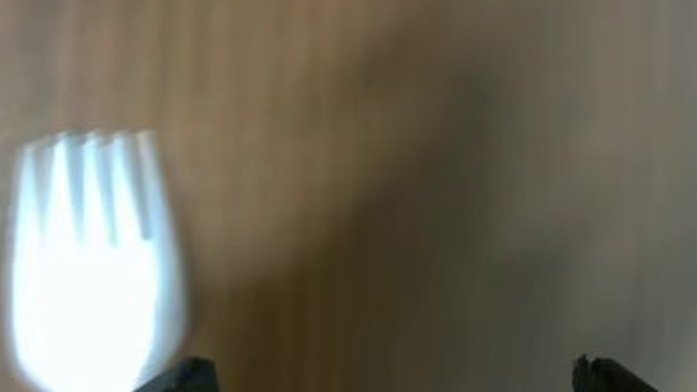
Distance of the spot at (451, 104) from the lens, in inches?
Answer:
6.7 in.
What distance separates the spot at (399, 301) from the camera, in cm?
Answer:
16.7 cm.
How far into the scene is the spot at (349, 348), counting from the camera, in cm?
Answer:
16.2 cm.
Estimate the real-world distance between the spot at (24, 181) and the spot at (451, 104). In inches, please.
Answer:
4.3 in.
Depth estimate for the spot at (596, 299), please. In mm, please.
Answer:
204 mm.
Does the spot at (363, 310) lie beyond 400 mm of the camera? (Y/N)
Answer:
N.
